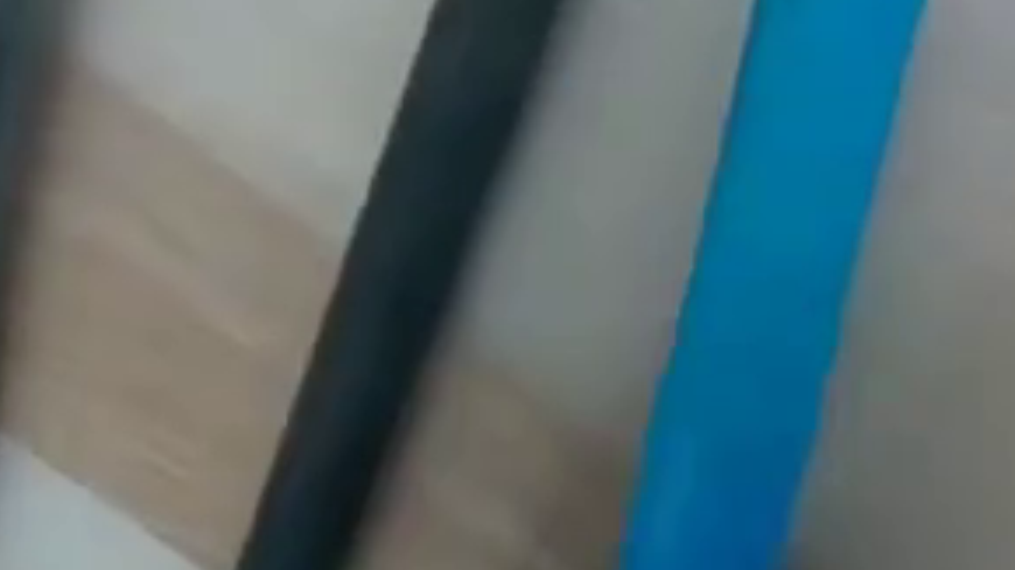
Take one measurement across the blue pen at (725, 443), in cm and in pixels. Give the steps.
Real span ≈ 1.3 cm
Edges: (649, 426), (802, 462)
Span in the image = sqrt((802 - 649)^2 + (462 - 426)^2) = 157 px
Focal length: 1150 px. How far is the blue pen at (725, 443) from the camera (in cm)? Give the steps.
Depth = focal length * real span / span in the image = 1150 * 1.3 / 157 = 9.5 cm
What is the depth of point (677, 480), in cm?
9.8
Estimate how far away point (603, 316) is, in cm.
10.5
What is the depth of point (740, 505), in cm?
9.8
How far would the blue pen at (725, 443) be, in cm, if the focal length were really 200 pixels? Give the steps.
Depth = focal length * real span / span in the image = 200 * 1.3 / 157 = 1.7 cm
